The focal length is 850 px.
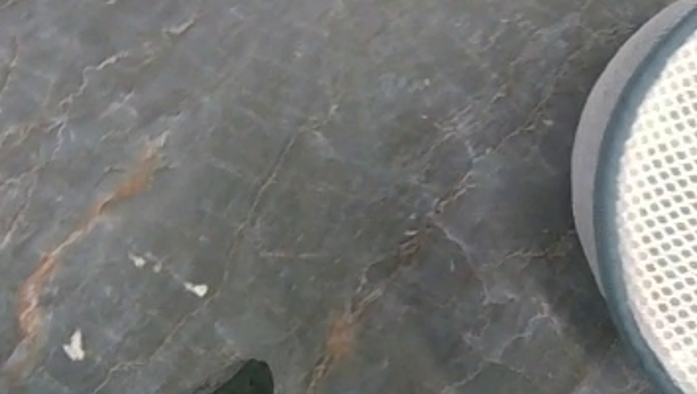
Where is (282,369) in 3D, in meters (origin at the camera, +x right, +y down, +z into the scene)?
(-0.024, 0.067, 0.334)

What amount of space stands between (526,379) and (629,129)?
0.447 feet

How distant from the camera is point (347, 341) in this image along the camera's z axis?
0.339 meters

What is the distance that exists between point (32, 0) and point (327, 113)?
12.1 cm

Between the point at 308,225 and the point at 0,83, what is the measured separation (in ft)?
0.417

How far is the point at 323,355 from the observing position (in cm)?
33.7

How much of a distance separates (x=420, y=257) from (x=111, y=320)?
4.70 inches

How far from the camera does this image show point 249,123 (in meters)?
0.361

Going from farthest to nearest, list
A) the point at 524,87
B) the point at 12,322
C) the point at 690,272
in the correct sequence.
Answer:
1. the point at 524,87
2. the point at 12,322
3. the point at 690,272

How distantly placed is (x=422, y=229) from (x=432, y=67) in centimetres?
7.2

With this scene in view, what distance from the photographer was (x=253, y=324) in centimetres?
33.9

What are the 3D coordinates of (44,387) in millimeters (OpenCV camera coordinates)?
(-108, 70, 329)

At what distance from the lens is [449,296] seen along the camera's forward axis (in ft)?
1.134

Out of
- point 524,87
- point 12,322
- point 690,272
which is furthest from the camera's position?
point 524,87

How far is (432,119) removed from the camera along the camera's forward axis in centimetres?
36.7

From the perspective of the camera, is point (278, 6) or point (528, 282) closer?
point (528, 282)

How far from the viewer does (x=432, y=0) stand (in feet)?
1.253

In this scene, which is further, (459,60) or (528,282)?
(459,60)

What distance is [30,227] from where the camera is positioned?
0.345 meters

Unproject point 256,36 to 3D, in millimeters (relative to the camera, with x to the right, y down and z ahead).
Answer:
(-35, -65, 372)

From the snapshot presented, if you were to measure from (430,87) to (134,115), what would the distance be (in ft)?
0.390

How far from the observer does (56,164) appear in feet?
1.154
